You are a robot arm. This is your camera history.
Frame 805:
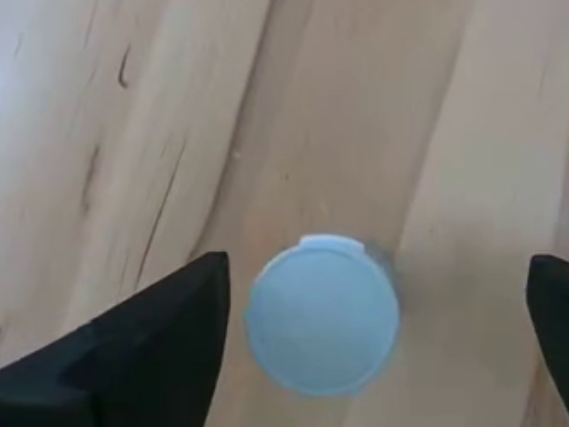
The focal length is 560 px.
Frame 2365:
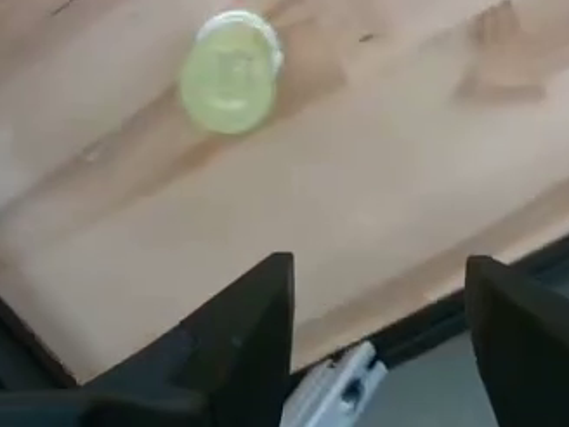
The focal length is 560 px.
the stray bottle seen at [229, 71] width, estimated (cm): 3.0
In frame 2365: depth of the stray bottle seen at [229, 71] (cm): 19.0
